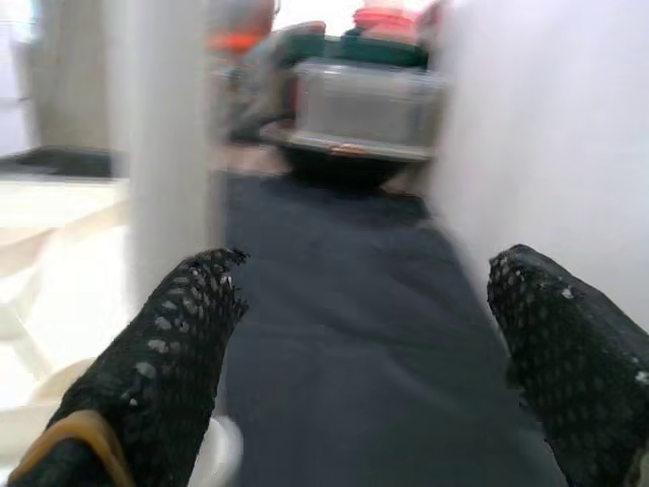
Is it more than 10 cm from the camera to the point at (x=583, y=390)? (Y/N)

N

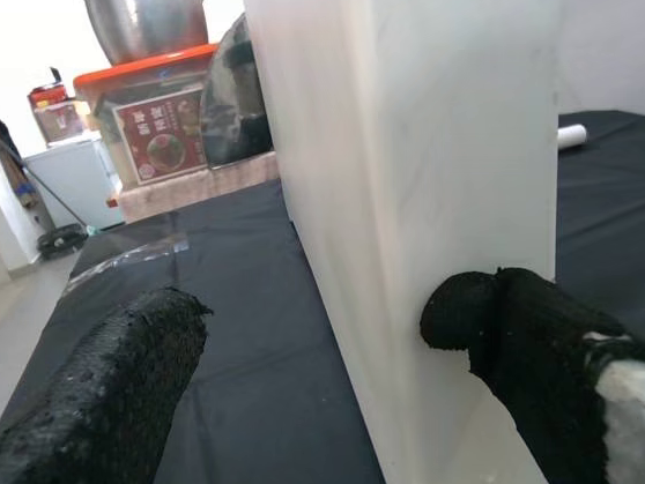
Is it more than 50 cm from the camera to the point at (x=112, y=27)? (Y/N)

Y

